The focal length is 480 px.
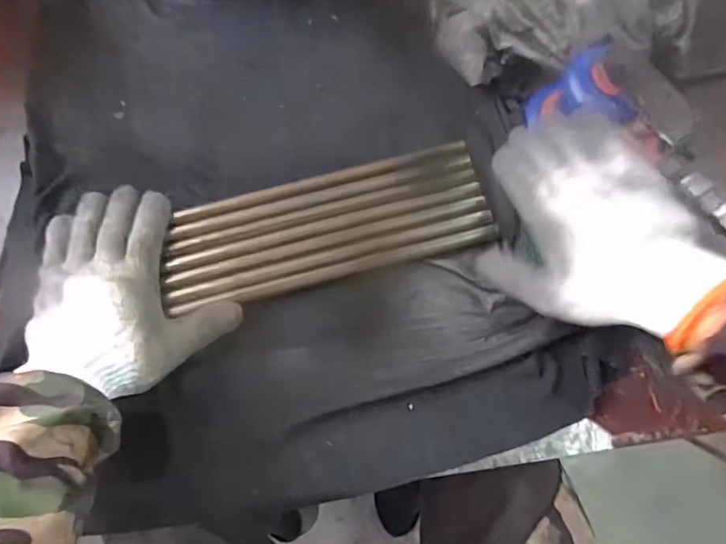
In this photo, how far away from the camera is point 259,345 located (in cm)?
37.4

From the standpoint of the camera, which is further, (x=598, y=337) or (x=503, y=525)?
(x=503, y=525)

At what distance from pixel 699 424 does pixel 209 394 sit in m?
0.364

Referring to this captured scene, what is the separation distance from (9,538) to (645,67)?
1.628 ft

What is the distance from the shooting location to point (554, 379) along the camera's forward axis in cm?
37.7

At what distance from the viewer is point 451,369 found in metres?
0.371

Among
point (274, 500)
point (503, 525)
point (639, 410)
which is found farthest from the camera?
point (503, 525)

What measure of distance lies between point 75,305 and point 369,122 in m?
0.298

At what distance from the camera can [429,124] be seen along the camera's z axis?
0.454m

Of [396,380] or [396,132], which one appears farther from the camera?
[396,132]

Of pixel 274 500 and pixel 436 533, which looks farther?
pixel 436 533

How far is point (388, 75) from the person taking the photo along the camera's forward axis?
0.470m

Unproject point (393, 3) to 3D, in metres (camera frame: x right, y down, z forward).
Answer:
(0.030, -0.274, 0.494)

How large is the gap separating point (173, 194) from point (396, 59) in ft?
0.821

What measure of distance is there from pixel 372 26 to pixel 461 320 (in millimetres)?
311

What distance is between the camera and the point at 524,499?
17.19 inches

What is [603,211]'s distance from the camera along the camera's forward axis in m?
0.336

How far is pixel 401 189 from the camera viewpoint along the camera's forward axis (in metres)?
0.425

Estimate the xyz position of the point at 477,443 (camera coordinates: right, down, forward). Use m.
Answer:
(0.084, 0.127, 0.361)

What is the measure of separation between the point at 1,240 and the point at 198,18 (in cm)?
29.4

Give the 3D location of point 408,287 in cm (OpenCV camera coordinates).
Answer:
(3.6, 1.3, 39.4)

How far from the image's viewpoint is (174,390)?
0.365m

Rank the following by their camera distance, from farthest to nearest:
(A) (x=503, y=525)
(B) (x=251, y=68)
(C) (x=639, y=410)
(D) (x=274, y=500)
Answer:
(B) (x=251, y=68) > (A) (x=503, y=525) > (C) (x=639, y=410) > (D) (x=274, y=500)
